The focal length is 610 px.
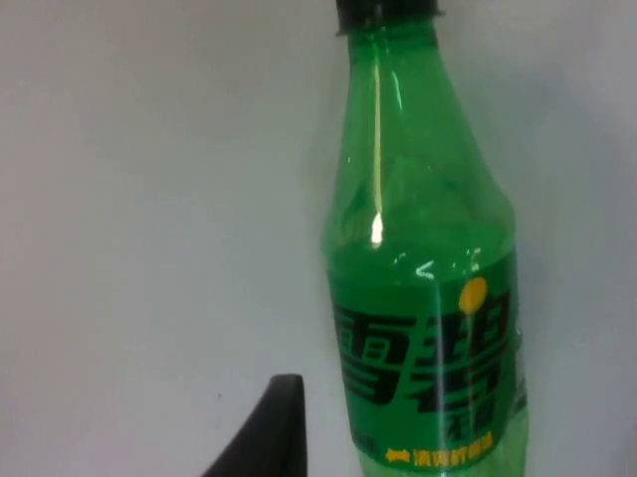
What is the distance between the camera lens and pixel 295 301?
9.12 inches

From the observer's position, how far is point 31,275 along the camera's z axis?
8.79 inches

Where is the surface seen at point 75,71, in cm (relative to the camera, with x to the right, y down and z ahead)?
(-8.3, -6.0, 20.7)

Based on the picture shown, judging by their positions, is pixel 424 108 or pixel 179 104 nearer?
pixel 424 108

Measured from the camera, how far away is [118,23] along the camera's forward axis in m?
0.204

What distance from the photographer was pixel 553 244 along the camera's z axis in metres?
0.233

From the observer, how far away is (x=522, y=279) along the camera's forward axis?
235 millimetres

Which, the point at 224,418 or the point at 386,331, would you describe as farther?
the point at 224,418

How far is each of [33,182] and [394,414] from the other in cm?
14.6

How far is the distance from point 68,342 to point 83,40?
109 mm

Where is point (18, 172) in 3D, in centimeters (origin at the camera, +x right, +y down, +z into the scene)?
(-10.6, -2.7, 21.4)

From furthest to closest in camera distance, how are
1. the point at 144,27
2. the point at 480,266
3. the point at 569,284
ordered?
the point at 569,284, the point at 144,27, the point at 480,266

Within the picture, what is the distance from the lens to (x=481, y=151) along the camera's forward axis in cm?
22.2

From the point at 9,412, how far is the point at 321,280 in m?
0.130

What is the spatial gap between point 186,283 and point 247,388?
0.158ft

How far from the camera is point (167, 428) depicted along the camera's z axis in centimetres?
24.1

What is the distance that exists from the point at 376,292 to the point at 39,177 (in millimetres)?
126

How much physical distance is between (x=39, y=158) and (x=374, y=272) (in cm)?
12.5

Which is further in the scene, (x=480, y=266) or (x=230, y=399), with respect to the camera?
(x=230, y=399)

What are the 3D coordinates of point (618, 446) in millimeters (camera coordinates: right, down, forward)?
(123, 82, 256)

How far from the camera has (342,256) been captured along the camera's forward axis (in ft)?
0.612

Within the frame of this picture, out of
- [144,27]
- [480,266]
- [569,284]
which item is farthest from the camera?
[569,284]

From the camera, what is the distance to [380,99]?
184 mm
